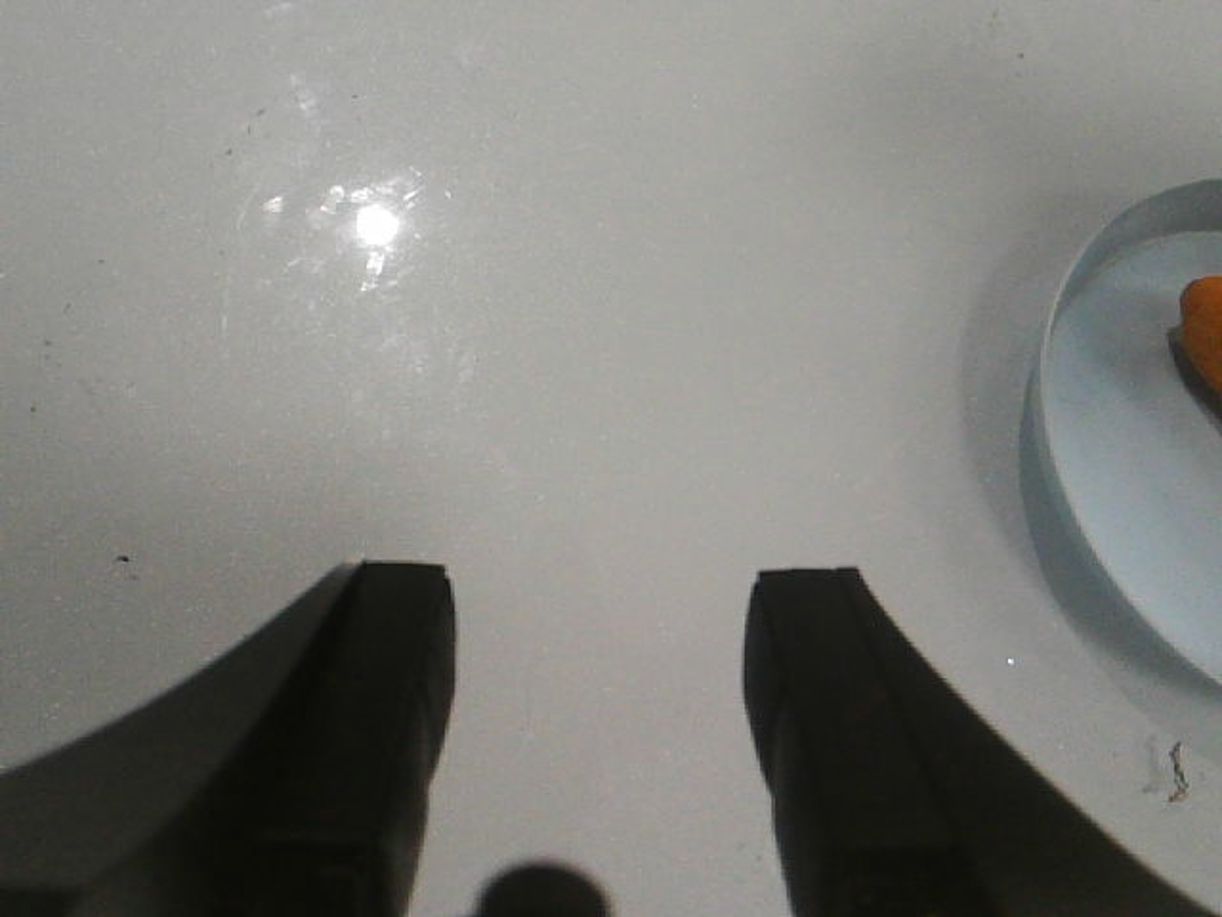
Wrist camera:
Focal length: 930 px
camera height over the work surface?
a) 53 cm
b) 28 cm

b) 28 cm

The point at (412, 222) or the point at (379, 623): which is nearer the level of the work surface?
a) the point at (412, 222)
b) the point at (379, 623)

a) the point at (412, 222)

